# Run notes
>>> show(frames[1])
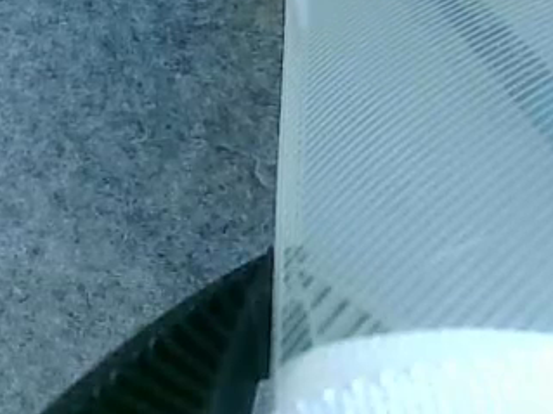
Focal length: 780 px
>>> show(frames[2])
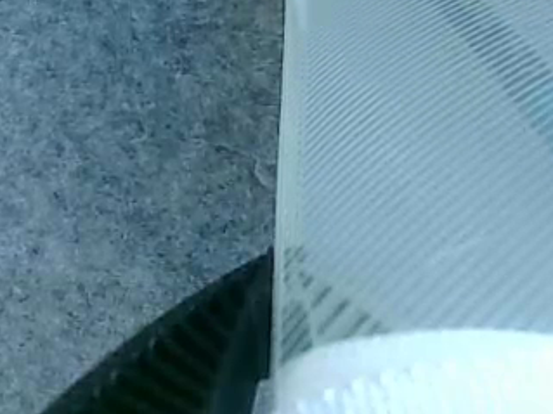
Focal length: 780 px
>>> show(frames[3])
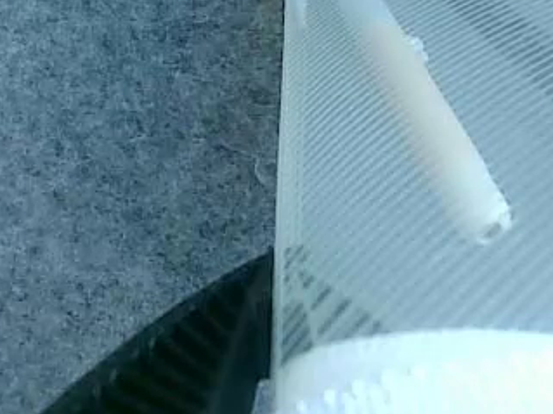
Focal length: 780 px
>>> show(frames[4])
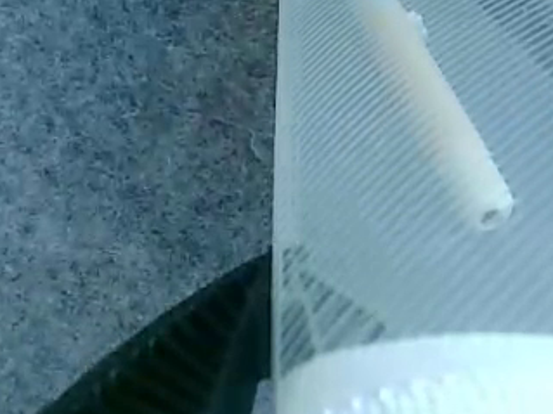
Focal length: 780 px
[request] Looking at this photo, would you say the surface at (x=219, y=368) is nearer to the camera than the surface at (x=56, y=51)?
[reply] yes
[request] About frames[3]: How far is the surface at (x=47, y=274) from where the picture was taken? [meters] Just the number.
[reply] 0.265
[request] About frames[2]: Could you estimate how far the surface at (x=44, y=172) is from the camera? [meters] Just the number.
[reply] 0.261
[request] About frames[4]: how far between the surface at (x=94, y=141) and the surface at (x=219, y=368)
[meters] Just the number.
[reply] 0.159
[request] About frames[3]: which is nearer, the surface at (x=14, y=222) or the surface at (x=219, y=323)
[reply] surface at (x=219, y=323)
